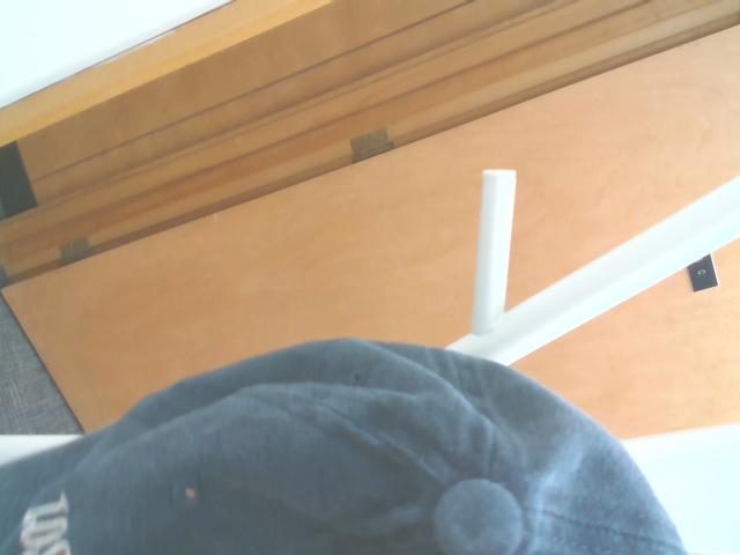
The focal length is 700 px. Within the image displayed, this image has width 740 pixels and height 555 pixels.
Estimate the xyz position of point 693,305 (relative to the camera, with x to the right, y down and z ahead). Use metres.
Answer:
(0.674, 0.055, 1.473)

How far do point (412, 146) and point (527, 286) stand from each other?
38.4cm

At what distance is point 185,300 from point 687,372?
110.6 cm

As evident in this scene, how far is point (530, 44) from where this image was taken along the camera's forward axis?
1.358m

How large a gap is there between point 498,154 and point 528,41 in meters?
0.219

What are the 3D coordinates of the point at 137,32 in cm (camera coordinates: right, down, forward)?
(-15.9, -16.9, 48.3)

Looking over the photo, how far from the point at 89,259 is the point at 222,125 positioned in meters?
0.429

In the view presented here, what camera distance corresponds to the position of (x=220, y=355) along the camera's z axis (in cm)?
157.3

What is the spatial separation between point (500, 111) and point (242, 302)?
0.679 meters

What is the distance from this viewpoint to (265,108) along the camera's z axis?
4.910 feet

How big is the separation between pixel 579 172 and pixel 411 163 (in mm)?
336

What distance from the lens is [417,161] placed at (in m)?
1.432

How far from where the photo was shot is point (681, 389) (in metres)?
1.544

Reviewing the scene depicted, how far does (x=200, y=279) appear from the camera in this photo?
1.544 m

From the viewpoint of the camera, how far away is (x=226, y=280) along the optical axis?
1539 mm

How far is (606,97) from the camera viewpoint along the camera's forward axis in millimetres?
1351

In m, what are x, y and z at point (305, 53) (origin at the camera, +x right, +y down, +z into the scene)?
(-0.133, -0.470, 1.463)

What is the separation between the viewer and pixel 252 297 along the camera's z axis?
154.3 cm
